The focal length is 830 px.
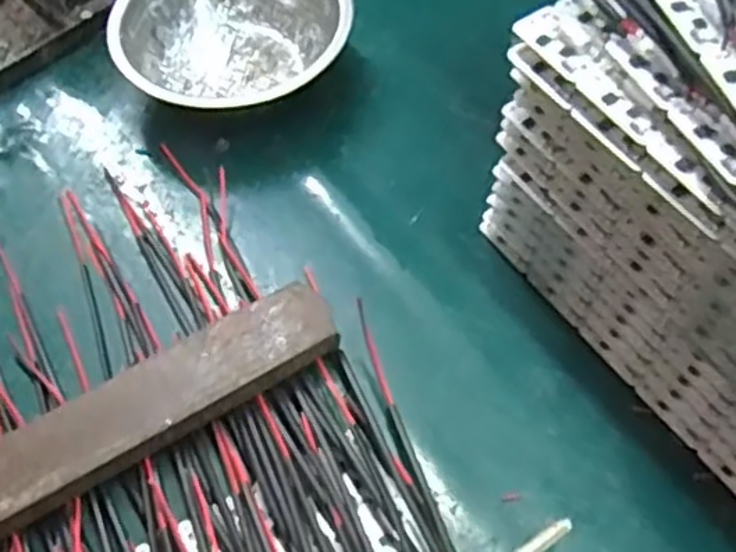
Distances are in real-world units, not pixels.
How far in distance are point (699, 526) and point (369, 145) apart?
0.780 feet

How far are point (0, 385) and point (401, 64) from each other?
27.4 cm

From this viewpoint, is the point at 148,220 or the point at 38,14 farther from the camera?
the point at 38,14

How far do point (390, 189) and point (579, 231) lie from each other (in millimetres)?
110

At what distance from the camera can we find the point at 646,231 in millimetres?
322

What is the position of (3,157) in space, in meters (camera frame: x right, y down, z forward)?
(-0.199, -0.065, 0.437)

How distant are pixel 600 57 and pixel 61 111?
0.289m

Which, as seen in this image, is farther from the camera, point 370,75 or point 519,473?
point 370,75

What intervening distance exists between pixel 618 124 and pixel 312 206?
0.563 ft

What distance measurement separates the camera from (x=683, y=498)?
1.138ft

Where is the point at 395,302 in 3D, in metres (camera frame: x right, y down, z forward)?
(0.012, 0.013, 0.389)

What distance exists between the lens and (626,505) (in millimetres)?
344

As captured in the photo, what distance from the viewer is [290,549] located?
330mm

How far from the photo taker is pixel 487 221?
0.407 metres

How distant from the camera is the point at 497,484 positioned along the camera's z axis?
13.79 inches

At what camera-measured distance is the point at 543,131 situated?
13.72 inches

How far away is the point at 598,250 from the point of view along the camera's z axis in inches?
13.70

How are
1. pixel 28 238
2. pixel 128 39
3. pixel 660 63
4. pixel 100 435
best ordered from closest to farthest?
pixel 660 63 < pixel 100 435 < pixel 28 238 < pixel 128 39

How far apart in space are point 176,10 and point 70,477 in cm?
28.0

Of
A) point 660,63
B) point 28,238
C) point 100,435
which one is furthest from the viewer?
point 28,238

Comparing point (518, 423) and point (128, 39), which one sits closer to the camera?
point (518, 423)

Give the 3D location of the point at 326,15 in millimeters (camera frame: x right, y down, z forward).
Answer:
(-24, -143, 463)

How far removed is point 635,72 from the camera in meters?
0.298
